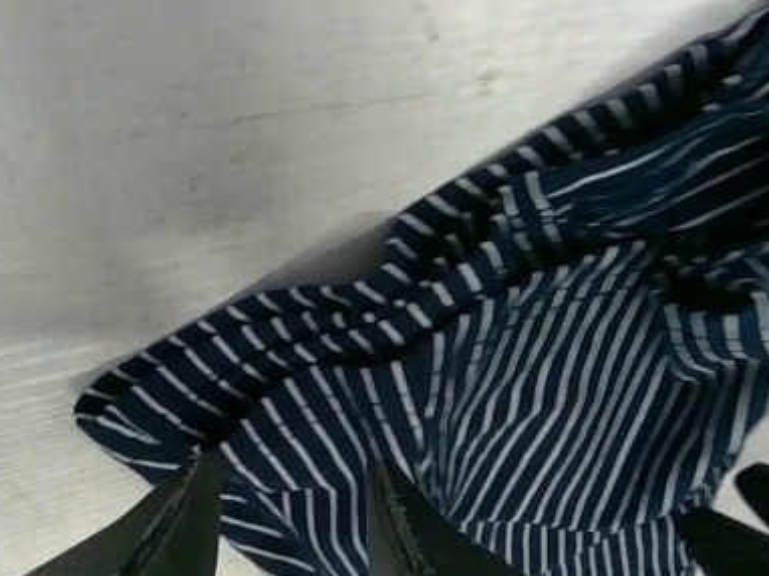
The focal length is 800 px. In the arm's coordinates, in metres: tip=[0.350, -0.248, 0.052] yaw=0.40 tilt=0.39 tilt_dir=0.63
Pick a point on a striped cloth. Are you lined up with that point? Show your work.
Striped cloth: at (578, 325)
Spot straight below the gripper: (244, 356)
Offset right in the picture ≈ 0.082 m
Offset up in the picture ≈ -0.010 m, after correcting for the viewing angle (in raw pixels, the point is above the landing spot)
Picture right, in the arm's axes = (cos(yaw), sin(yaw)) = (cos(0.40), sin(0.40)) = (0.921, 0.389)
Picture up, in the arm's axes = (-sin(yaw), cos(yaw)) = (-0.389, 0.921)
Move = offset right · picture right + offset up · picture up = 0.082 · (0.921, 0.389) + (-0.010) · (-0.389, 0.921) = (0.079, 0.023) m
Target = tip + move = (0.350, -0.248) + (0.079, 0.023) = (0.429, -0.225) m
Distance to move = √(0.079² + 0.023²) = 0.082 m
Lined up (within 0.02 m)? 0.082 ≥ 0.02, so no
